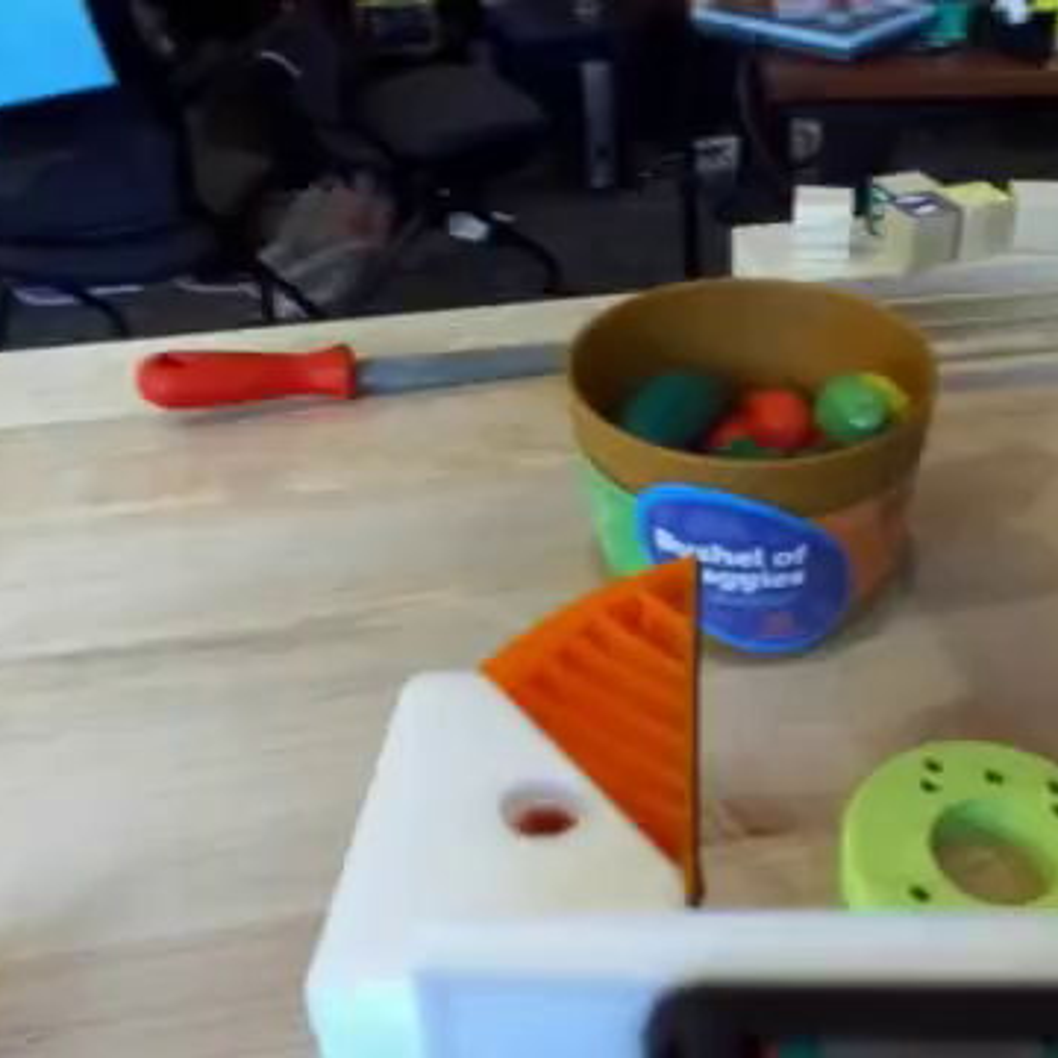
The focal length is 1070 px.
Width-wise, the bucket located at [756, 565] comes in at 12 cm.
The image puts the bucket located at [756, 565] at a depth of 37 cm.
